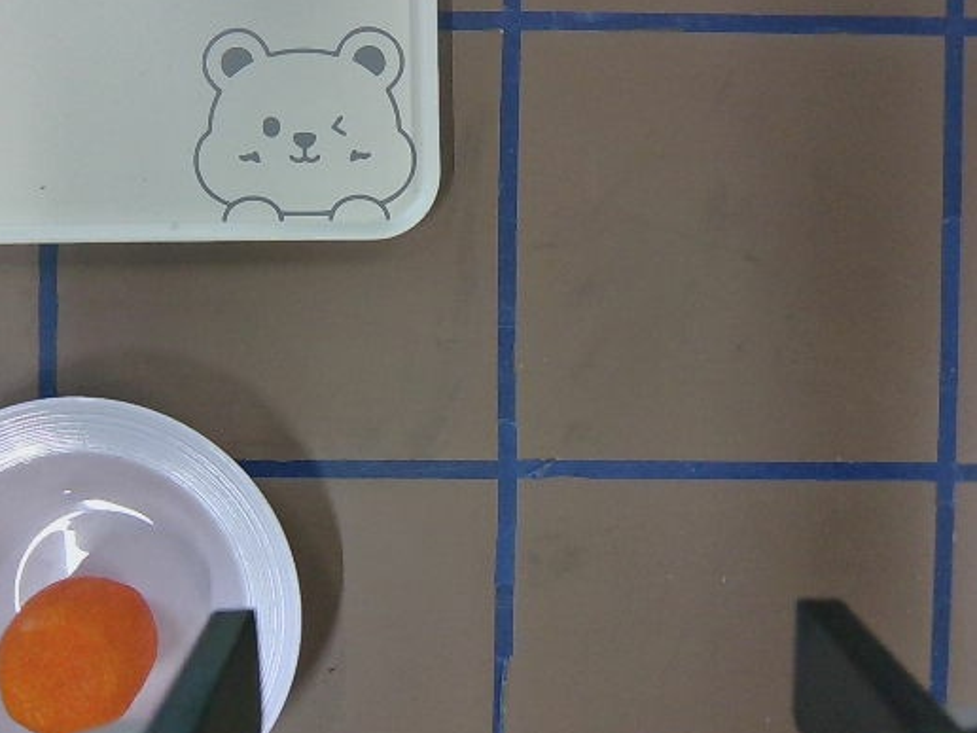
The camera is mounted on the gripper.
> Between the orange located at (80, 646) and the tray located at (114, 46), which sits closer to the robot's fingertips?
orange
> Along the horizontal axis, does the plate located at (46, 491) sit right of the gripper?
no
